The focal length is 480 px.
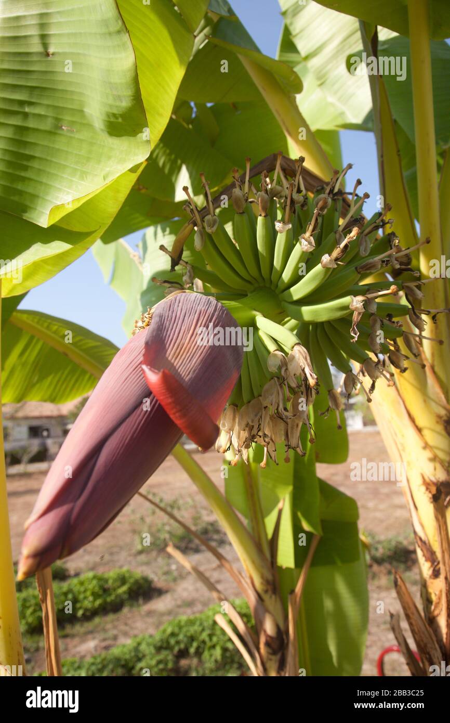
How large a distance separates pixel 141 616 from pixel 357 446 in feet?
23.0

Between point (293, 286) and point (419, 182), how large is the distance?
1.70 ft

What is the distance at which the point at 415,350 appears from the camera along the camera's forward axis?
0.98 metres

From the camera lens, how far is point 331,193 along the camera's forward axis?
2.60 feet

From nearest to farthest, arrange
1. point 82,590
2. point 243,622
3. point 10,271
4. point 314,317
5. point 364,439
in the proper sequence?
point 314,317, point 10,271, point 243,622, point 82,590, point 364,439

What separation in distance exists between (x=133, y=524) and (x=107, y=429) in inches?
232

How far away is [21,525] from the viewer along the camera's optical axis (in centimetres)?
548

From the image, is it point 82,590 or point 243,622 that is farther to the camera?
point 82,590

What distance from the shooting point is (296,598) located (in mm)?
1429

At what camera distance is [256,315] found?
0.67m

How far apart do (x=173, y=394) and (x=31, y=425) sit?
13688mm

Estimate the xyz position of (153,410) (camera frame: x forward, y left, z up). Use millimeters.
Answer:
(417, 62, -42)

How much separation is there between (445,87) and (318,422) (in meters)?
1.12

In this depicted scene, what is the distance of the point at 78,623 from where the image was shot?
12.7ft

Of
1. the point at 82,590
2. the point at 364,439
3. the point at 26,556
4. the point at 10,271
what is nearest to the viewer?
the point at 26,556

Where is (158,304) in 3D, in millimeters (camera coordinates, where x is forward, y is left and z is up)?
(528, 73, 63)

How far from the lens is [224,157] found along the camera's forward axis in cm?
163

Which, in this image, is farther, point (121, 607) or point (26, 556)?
point (121, 607)

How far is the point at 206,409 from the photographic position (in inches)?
16.4

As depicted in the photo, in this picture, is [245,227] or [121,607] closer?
[245,227]

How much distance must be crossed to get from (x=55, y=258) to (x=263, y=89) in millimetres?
675

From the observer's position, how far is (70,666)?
297 centimetres

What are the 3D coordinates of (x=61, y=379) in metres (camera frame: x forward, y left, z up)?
(1.88, 0.64, -0.07)
